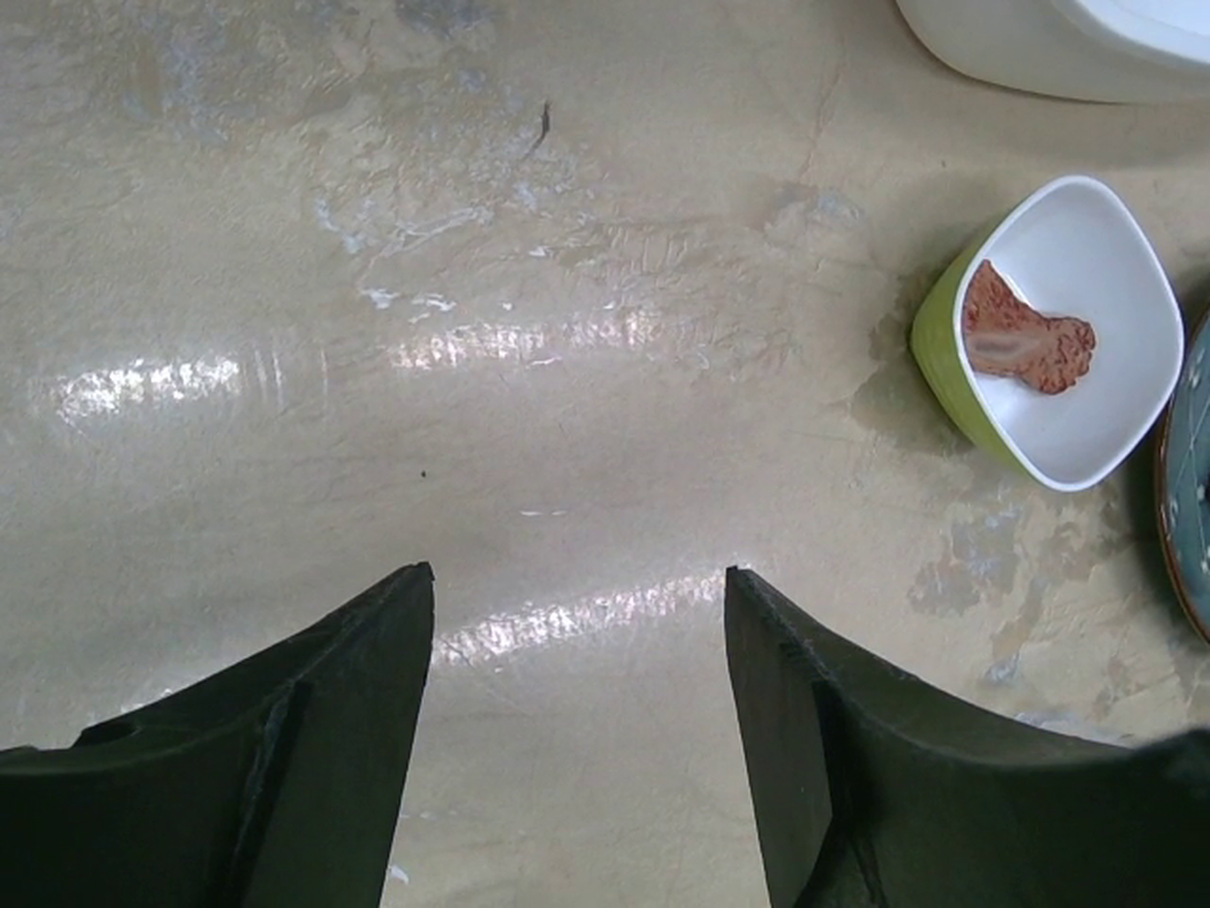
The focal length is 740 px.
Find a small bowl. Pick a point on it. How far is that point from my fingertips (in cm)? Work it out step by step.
Where the fingertips would meet: at (576, 582), depth: about 14.8 cm
Small bowl: at (1072, 254), depth: about 29.2 cm
Forward = object depth - fingertip depth = 29.2 - 14.8 = 14.4 cm
Right of the fingertips: about 19.1 cm
Down from the fingertips: about -10.7 cm
Total distance = sqrt(forward^2 + right^2 + down^2) = sqrt(14.4^2 + 19.1^2 + (-10.7)^2) = 26.2 cm
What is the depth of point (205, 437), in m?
0.214
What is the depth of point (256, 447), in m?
0.219
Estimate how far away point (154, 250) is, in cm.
20.8
